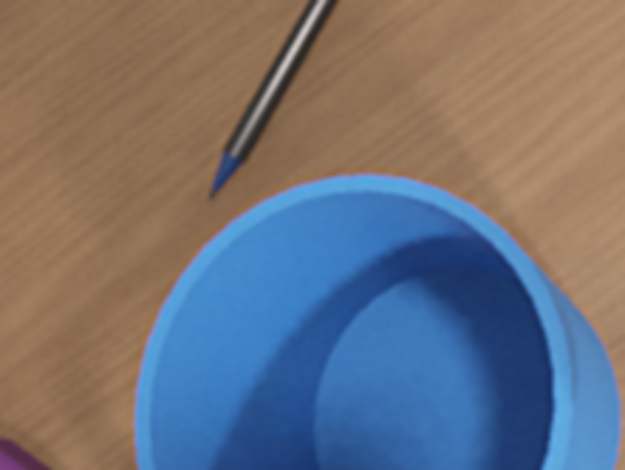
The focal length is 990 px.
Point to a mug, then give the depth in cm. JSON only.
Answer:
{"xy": [366, 417], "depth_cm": 26.6}

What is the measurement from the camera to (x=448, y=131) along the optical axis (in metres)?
0.28

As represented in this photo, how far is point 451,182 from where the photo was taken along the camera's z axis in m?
0.28

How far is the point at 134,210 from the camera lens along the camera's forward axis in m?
0.31

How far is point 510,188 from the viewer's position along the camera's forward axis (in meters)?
0.27

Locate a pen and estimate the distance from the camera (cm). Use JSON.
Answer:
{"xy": [295, 46], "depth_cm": 29.6}

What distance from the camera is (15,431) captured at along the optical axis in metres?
0.31
